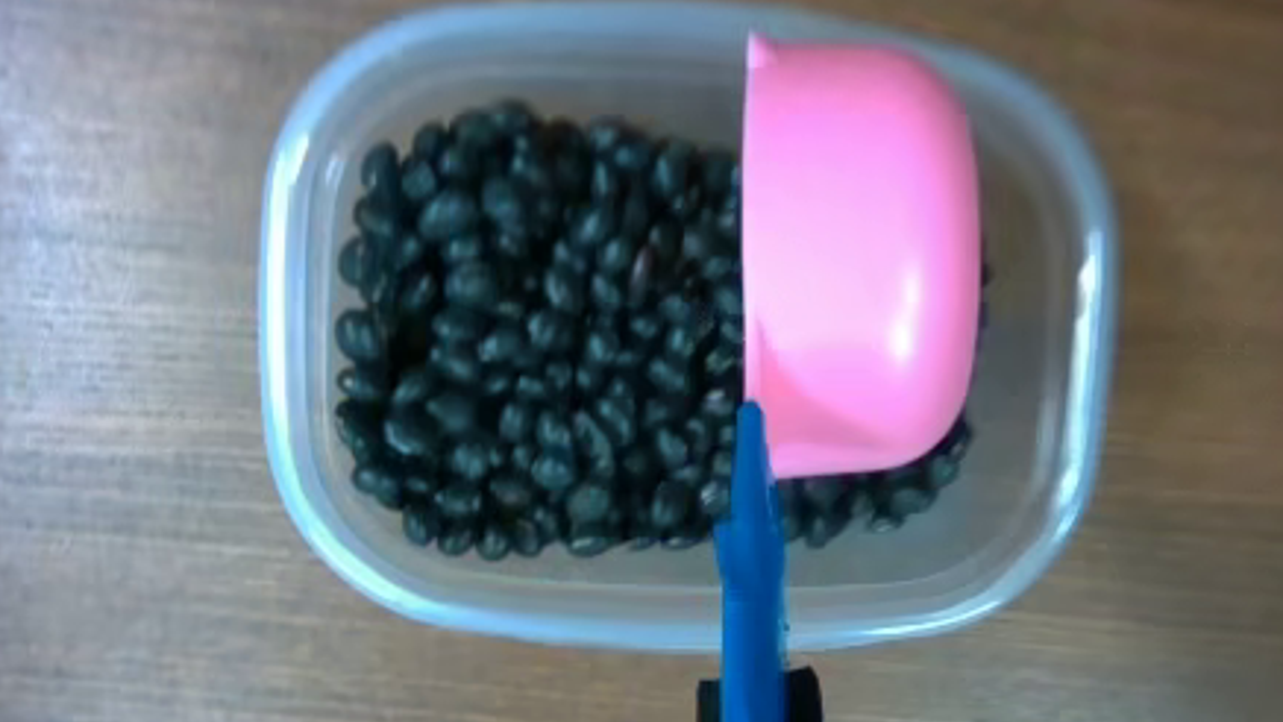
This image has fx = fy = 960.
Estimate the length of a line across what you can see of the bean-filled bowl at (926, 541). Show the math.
True size ≈ 12.3 cm
Edges: (687, 1), (687, 650)
Apparent size = 650 − 1 = 649 px
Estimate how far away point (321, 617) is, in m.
0.249
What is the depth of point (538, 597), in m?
0.188
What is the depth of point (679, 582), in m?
0.207
